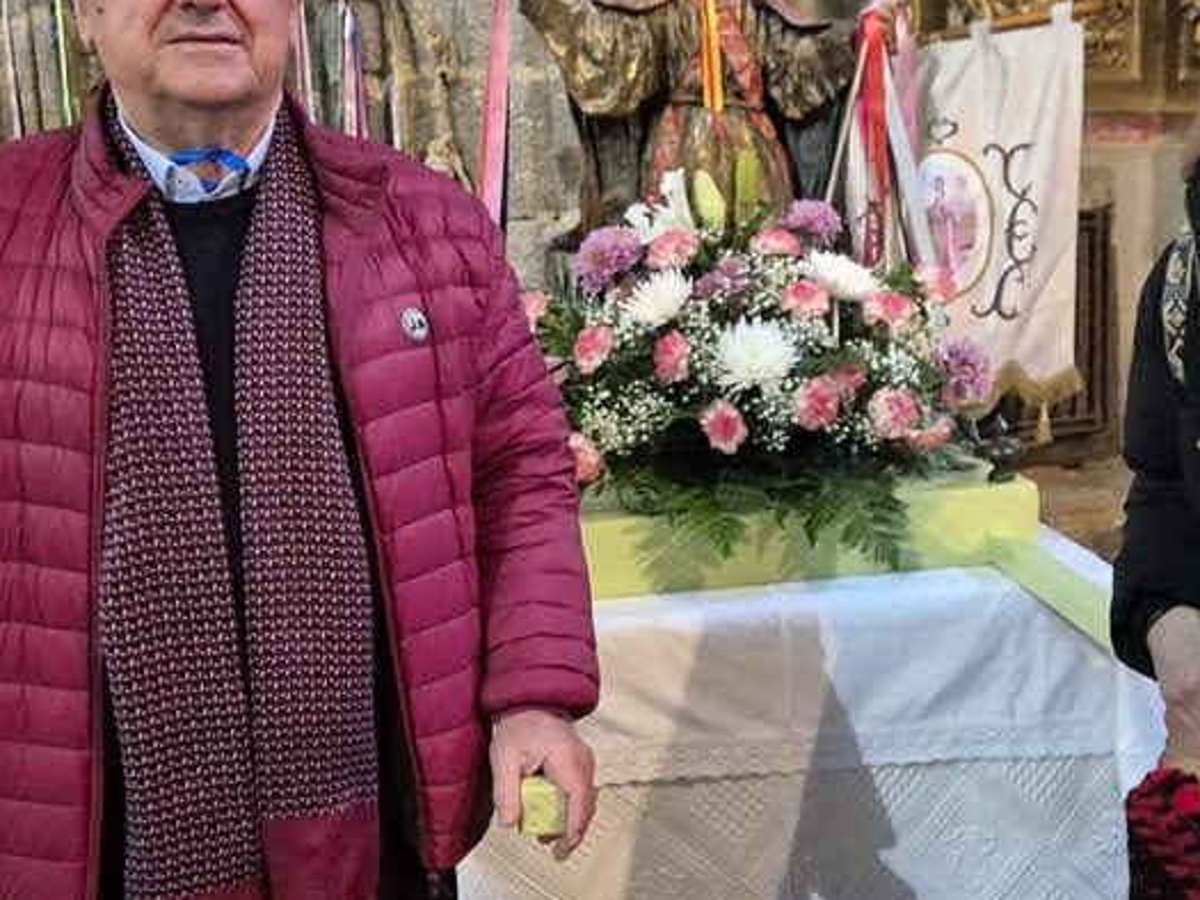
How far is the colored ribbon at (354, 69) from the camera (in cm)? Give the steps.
Edges: (352, 4), (357, 138)
True span ~ 34.1 cm
Span in pixels = sqrt((357 - 352)**2 + (138 - 4)**2) = 134 px
Focal length ~ 1690 px
Depth = focal length * true span / span in pixels = 1690 * 34.1 / 134 = 430.1 cm
